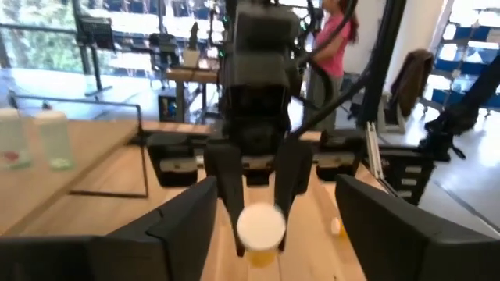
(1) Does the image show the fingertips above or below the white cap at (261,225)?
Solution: above
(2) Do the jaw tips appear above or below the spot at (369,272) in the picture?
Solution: above
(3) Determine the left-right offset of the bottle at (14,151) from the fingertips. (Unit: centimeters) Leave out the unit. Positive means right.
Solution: -26.4
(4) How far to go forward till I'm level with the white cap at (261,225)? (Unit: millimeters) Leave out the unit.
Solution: 20
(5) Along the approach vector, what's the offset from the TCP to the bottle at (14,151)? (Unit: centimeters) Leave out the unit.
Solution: 14.9
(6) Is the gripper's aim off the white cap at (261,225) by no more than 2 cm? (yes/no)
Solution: no
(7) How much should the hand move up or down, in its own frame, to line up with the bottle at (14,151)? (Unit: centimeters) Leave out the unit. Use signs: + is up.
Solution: -4.4
